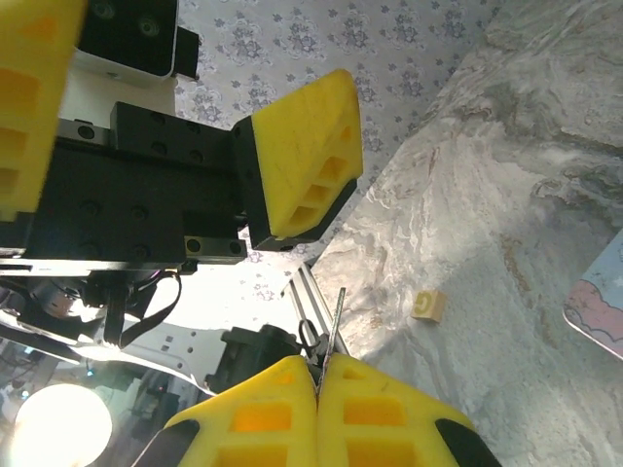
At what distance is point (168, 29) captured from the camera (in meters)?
0.171

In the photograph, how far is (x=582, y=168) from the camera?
0.333 m

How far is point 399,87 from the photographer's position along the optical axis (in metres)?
0.648

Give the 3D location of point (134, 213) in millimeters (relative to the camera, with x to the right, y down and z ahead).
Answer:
(-66, -8, 140)

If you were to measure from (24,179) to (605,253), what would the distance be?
0.262 m

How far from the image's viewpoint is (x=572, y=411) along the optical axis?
25.0 centimetres

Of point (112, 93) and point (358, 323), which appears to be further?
point (358, 323)

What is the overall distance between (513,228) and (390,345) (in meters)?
0.178

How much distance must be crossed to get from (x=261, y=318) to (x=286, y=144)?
0.649 m

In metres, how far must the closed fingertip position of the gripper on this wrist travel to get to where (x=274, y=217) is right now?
0.071

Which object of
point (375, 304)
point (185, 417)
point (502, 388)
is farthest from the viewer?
point (375, 304)

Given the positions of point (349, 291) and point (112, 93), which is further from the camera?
point (349, 291)

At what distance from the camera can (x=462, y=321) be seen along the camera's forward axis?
1.177 feet

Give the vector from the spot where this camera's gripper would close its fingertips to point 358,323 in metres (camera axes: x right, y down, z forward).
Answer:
(0.058, 0.081, 0.399)

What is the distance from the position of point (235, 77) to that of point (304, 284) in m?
0.360

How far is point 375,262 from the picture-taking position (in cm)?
52.9

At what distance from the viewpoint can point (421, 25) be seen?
24.42 inches

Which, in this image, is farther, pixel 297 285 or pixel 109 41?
pixel 297 285

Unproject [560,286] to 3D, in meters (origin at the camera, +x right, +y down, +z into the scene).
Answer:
(0.196, 0.042, 0.298)

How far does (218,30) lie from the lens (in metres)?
0.556

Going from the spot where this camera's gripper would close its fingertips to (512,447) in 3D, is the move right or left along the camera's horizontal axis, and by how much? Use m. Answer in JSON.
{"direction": "right", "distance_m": 0.142}

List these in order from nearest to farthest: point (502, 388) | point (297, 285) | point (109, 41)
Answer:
1. point (109, 41)
2. point (502, 388)
3. point (297, 285)

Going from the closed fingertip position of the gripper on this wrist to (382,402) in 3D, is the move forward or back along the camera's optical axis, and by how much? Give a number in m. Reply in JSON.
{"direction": "back", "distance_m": 0.022}

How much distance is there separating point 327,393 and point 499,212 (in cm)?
37.2

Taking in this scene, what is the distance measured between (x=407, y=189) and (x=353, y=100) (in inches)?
17.86

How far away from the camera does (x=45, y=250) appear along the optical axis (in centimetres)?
11.5

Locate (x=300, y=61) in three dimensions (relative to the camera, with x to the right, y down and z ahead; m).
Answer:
(-0.020, -0.272, 0.597)
